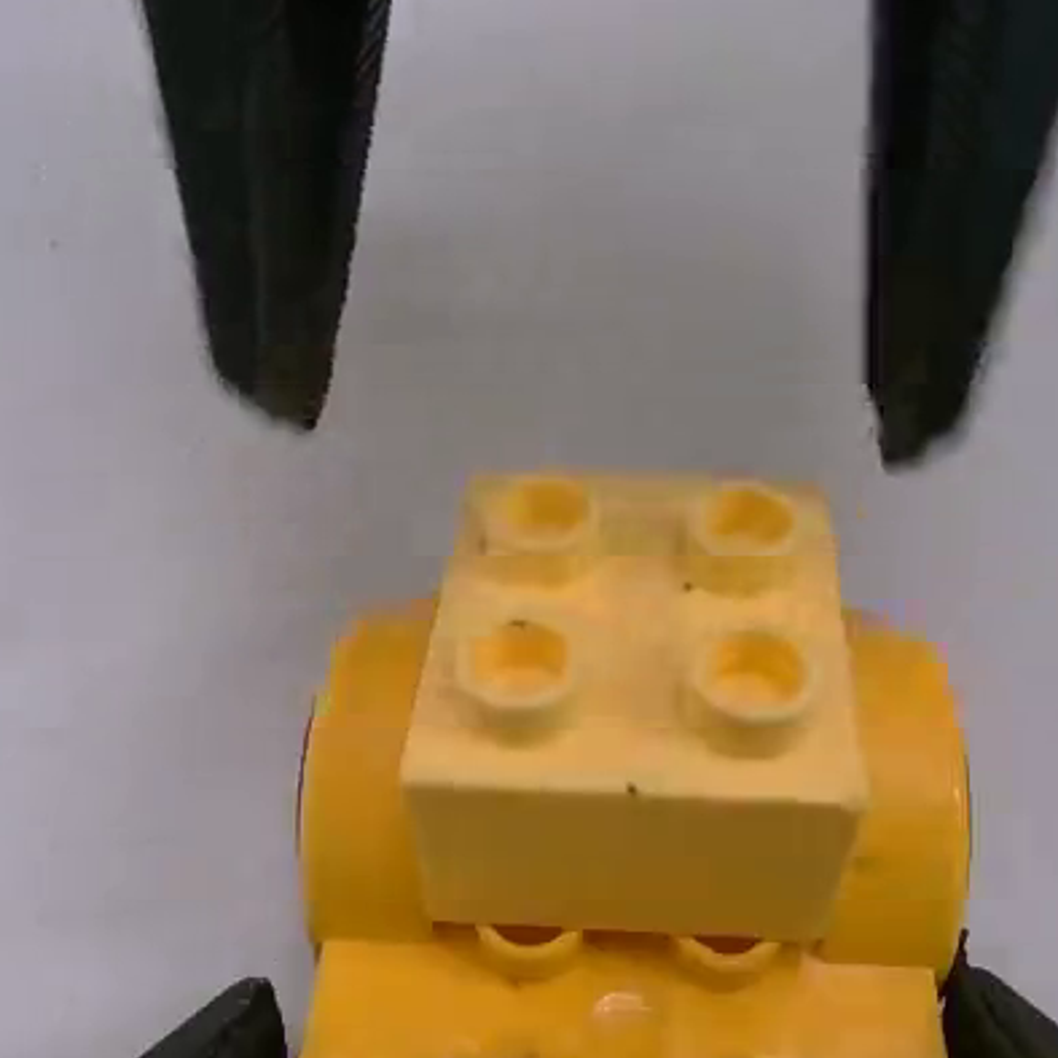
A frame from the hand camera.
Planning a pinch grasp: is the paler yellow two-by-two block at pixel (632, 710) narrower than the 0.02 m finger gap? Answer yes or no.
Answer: No.
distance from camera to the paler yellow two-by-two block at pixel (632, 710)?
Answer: It's about 76 mm away.
